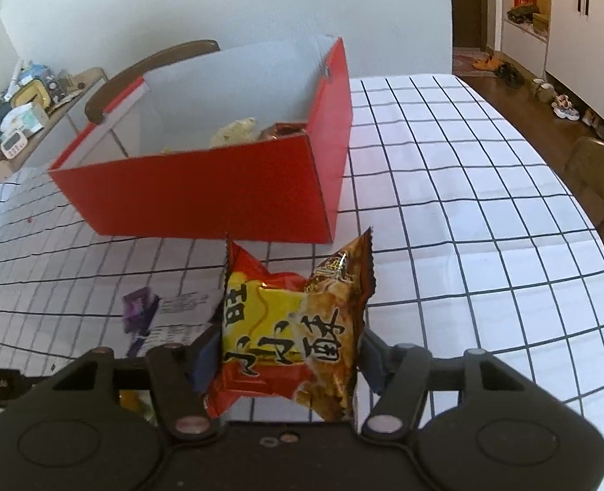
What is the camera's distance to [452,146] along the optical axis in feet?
1.031

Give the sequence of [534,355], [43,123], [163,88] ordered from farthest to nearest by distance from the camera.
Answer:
[43,123] > [163,88] > [534,355]

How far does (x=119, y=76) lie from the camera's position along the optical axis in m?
0.750

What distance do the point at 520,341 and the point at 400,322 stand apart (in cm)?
9.0

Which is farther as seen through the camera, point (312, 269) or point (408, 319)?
point (312, 269)

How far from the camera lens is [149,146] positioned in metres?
0.404

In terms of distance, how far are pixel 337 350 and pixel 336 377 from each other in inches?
0.41

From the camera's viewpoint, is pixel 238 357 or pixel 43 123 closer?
pixel 238 357

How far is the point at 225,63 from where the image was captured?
0.346 meters

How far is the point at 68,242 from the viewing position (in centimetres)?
34.1

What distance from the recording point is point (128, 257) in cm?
29.9

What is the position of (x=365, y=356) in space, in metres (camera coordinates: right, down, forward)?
(0.023, 0.039, 0.109)

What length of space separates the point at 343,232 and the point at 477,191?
5.32 inches

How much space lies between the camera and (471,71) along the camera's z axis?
6.446 ft

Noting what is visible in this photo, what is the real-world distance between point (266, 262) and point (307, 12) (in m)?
0.980

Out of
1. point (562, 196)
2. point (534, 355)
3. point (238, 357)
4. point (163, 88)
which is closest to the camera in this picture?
point (238, 357)

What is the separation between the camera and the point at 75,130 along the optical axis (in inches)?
30.85

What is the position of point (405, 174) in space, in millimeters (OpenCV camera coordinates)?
(99, -68, 298)

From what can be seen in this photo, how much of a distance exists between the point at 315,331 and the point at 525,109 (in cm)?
228.6

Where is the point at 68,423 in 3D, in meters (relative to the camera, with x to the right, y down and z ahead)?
(-0.047, 0.036, 0.046)

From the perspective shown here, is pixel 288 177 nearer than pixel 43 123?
Yes

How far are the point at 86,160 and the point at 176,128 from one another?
162 millimetres

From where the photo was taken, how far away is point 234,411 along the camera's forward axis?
7.47 inches
